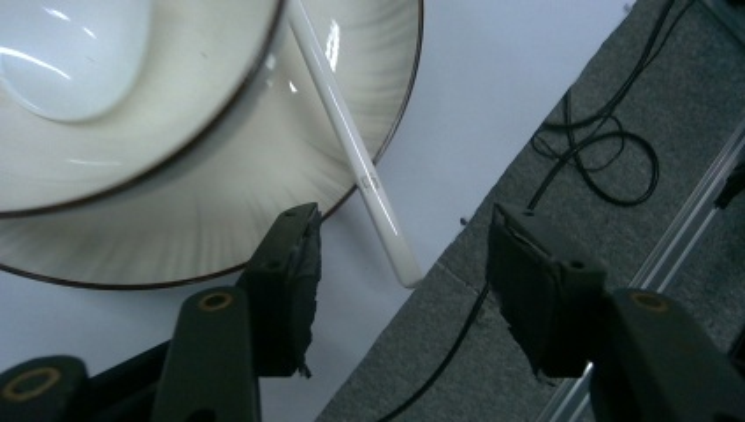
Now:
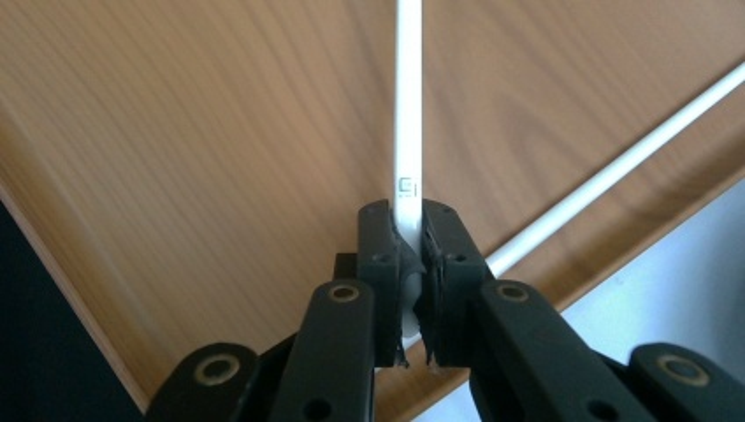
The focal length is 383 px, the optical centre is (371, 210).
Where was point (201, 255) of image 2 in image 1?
out of view
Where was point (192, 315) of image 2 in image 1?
out of view
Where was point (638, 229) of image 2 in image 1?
out of view
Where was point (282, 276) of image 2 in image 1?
out of view
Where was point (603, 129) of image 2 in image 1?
out of view
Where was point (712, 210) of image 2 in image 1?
out of view
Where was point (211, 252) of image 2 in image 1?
out of view
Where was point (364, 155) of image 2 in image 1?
out of view
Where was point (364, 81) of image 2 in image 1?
out of view
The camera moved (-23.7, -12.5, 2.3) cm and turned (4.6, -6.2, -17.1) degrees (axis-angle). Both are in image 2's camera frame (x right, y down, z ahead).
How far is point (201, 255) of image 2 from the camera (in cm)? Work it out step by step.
In image 1: out of view, so can't triangulate
Estimated depth ≈ 12.0 cm
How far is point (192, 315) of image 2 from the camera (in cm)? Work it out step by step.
In image 1: out of view, so can't triangulate
Estimated depth ≈ 11.9 cm
